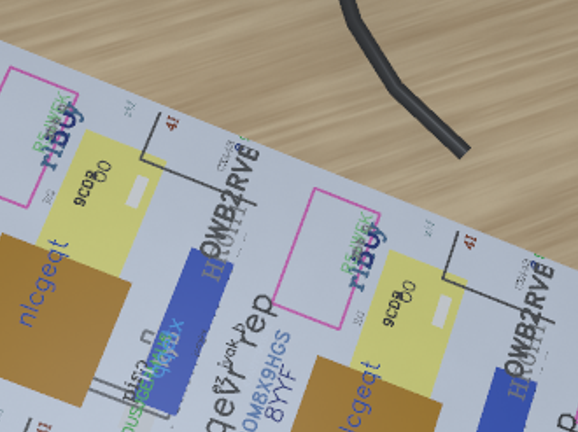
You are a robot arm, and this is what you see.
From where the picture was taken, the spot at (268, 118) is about 11.3 in away.
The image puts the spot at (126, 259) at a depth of 10.5 in.
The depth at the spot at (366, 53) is 11.6 in.
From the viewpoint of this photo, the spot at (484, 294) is 11.2 in away.
